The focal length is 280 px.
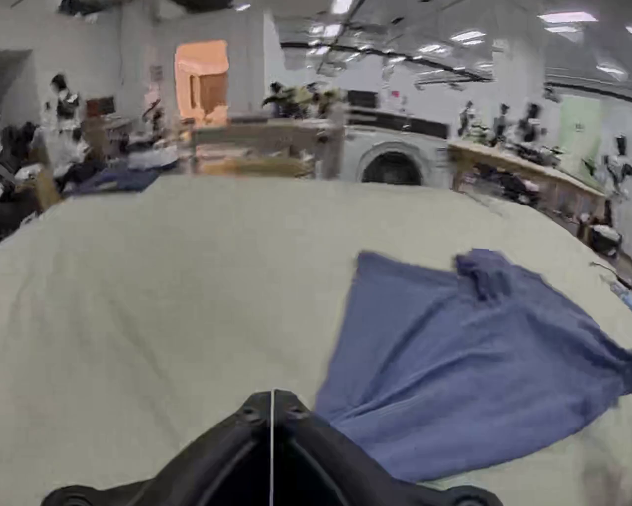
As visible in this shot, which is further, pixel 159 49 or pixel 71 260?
pixel 159 49

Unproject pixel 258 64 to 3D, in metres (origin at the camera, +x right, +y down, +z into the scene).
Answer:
(-1.046, -4.005, 5.041)

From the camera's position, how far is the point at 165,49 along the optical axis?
4.489 metres

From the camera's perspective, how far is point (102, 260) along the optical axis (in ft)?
1.351

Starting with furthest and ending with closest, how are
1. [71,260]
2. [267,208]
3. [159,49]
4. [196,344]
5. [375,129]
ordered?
[159,49]
[375,129]
[267,208]
[71,260]
[196,344]

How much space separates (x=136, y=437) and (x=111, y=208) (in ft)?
2.180

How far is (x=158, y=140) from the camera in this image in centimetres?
314.4

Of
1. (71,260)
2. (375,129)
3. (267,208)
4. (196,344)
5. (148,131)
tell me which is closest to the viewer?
(196,344)

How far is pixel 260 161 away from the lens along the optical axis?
1896 mm

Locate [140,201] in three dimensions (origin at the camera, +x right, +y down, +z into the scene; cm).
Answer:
(-48.8, -15.4, 68.6)

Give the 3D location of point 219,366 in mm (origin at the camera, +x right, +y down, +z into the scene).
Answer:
(-101, 122, 274)

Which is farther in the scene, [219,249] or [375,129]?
[375,129]

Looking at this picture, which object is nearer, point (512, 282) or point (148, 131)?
point (512, 282)

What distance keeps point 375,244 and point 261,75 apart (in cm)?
604.9

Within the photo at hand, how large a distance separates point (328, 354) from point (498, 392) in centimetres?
21.6

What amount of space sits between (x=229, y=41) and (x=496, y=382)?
666.5 centimetres

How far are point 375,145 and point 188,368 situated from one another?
4.485 feet

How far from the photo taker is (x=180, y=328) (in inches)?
12.25

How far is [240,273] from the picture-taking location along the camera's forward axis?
0.433 metres

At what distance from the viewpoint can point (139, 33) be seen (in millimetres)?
3712

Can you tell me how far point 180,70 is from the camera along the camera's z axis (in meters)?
4.854

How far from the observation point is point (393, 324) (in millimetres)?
352

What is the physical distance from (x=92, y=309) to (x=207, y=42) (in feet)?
21.519
